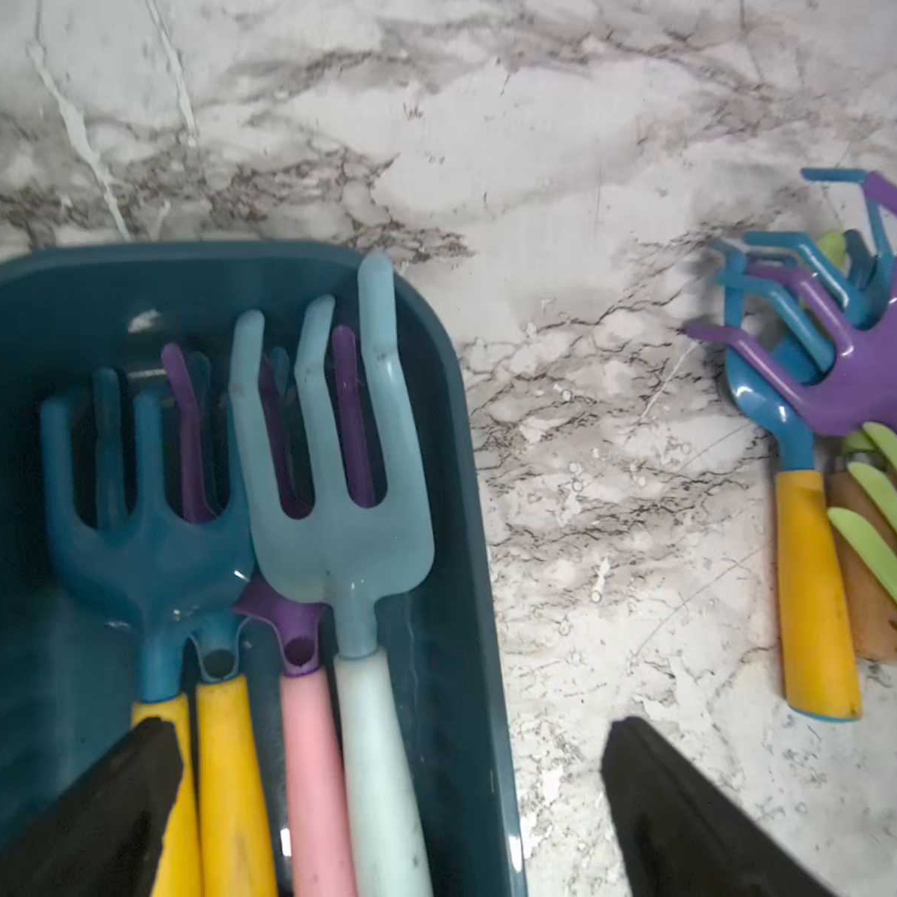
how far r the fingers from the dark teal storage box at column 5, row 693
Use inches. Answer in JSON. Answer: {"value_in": 5.5}
